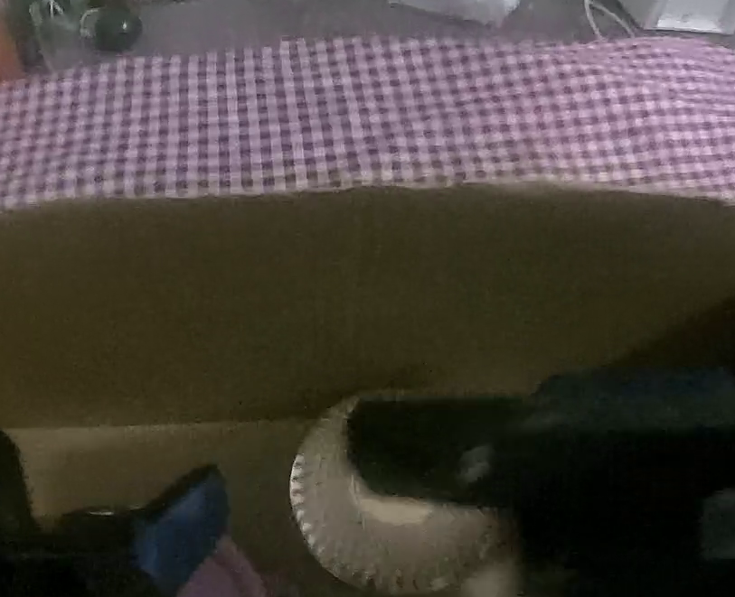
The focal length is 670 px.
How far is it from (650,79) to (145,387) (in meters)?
0.326

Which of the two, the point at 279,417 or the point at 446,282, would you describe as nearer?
the point at 446,282

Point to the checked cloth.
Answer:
(346, 118)

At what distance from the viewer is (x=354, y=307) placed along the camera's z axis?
18.3 centimetres

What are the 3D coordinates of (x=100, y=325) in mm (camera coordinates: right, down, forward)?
(-74, 7, 175)

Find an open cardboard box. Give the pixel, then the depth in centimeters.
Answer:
(211, 317), 17.9 centimeters

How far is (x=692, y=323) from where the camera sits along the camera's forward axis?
0.213m

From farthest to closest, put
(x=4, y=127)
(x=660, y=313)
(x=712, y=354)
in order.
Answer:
(x=4, y=127), (x=712, y=354), (x=660, y=313)

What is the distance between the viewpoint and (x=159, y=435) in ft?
0.744

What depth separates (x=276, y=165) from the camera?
0.305 metres

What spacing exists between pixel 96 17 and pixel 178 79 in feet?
3.021

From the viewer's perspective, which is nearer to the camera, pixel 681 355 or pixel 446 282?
pixel 446 282

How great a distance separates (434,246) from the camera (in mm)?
165

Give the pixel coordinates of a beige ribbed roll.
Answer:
(382,543)

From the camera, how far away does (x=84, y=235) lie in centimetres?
14.6

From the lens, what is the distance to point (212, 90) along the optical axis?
327mm

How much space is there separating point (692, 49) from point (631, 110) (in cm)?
9.7

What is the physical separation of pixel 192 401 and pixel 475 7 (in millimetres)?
1148

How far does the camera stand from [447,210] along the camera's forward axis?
0.156m

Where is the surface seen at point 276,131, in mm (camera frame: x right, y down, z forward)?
(-44, -81, 316)
